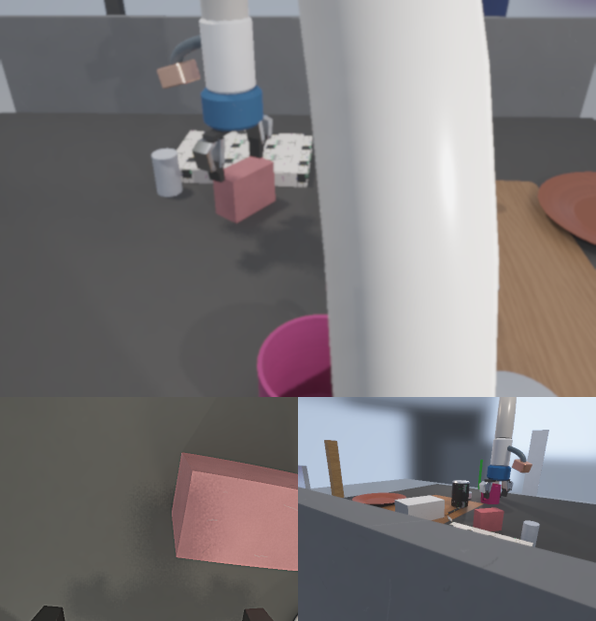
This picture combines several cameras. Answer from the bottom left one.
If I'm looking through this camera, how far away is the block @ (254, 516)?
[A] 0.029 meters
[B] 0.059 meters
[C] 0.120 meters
C
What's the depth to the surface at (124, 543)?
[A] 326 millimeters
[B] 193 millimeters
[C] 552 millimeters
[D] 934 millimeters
B
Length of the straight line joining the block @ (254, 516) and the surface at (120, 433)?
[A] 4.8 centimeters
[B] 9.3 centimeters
B
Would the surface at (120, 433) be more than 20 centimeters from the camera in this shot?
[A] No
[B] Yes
A
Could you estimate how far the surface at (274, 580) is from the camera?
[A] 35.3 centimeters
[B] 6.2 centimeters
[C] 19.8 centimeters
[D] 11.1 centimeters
C
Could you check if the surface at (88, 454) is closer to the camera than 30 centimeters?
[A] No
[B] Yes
B
